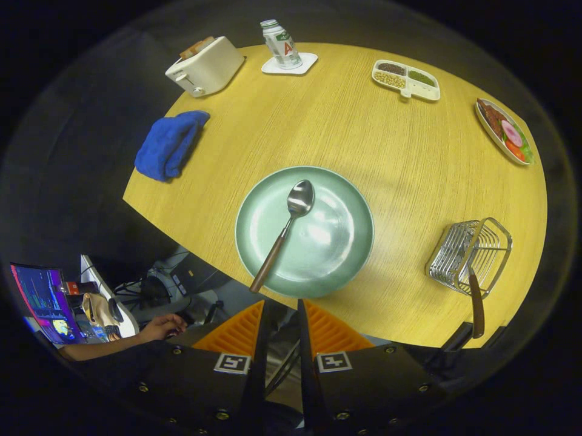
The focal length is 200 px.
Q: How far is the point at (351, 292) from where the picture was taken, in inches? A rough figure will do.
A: That's 11 in.
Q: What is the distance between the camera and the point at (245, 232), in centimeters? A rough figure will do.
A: Estimated at 31 cm.
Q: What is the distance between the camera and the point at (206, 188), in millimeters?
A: It's about 373 mm away.
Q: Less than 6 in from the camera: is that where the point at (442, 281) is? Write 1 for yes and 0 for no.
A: 0
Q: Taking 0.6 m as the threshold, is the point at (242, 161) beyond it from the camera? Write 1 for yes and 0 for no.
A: 0
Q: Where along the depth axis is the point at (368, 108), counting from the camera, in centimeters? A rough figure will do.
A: Roughly 30 cm from the viewpoint.
